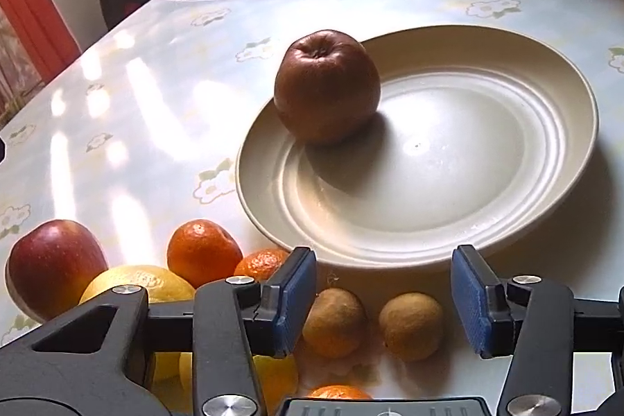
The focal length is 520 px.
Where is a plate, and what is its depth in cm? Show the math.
Pixel: (477, 199)
Edge pixels: (236, 191), (596, 105)
Size in pixels = √((596 − 236)² + (191 − 105)²) = 370 px
Real size ≈ 19.1 cm
Depth = focal length × real size ÷ size in pixels = 520 × 19.1 ÷ 370 = 26.8 cm
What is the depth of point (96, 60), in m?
0.543
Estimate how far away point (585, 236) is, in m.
0.224
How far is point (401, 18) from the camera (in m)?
0.430
